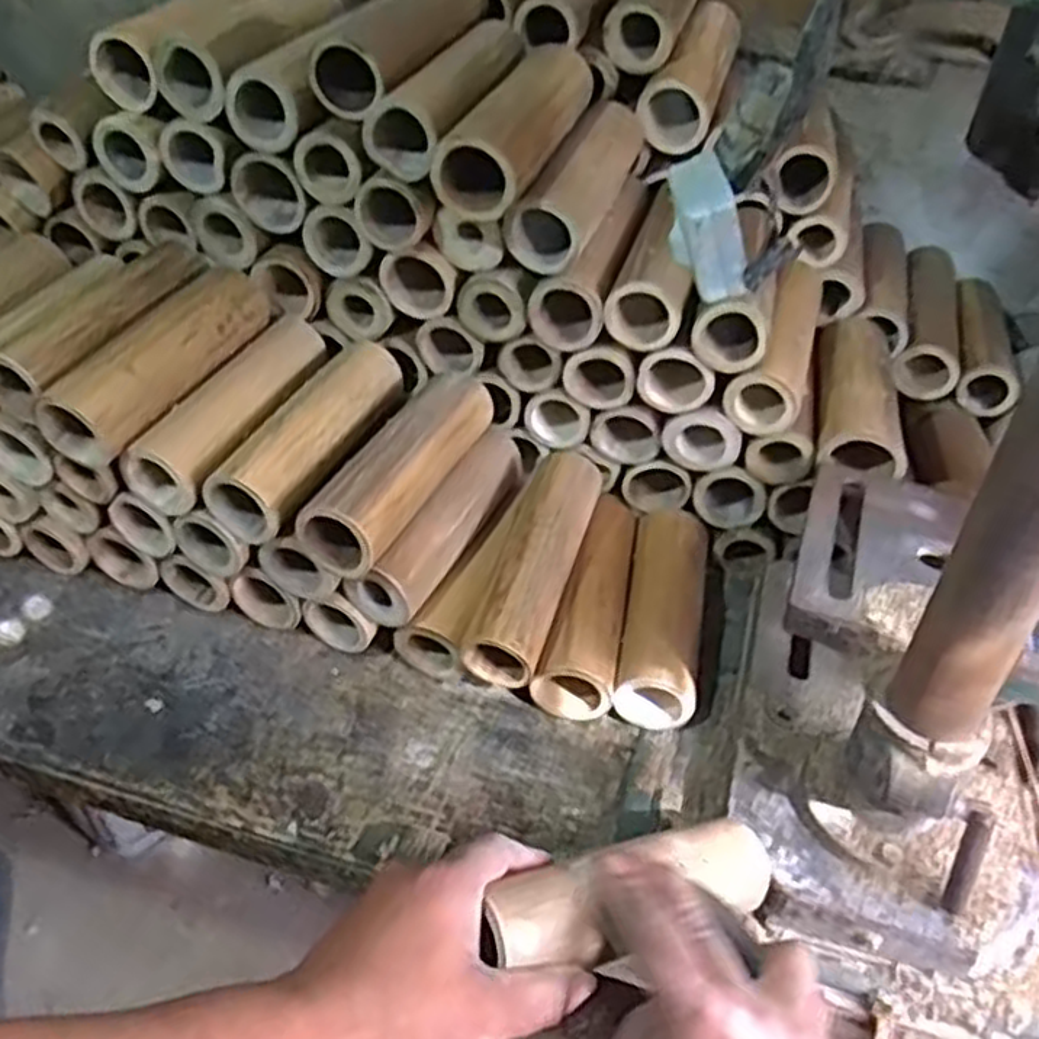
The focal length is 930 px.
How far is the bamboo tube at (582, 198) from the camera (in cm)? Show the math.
Endpoints: (636, 115), (520, 263)
Real size ≈ 13.5 cm
Size in pixels = sqrt((636 - 520)^2 + (263 - 115)^2) = 188 px
Depth = focal length * real size / size in pixels = 930 * 13.5 / 188 = 66.8 cm
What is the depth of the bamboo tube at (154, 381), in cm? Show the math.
Endpoints: (54, 449), (249, 275)
Real size ≈ 18.1 cm
Size in pixels = sqrt((249 - 54)^2 + (449 - 275)^2) = 261 px
Depth = focal length * real size / size in pixels = 930 * 18.1 / 261 = 64.5 cm
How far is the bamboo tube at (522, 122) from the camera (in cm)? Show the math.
Endpoints: (584, 57), (444, 206)
Real size ≈ 14.1 cm
Size in pixels = sqrt((584 - 444)^2 + (206 - 57)^2) = 204 px
Depth = focal length * real size / size in pixels = 930 * 14.1 / 204 = 64.3 cm
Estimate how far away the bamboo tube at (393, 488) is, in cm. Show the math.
Endpoints: (485, 386), (315, 560)
Real size ≈ 16.5 cm
Size in pixels = sqrt((485 - 315)^2 + (560 - 386)^2) = 243 px
Depth = focal length * real size / size in pixels = 930 * 16.5 / 243 = 63.1 cm
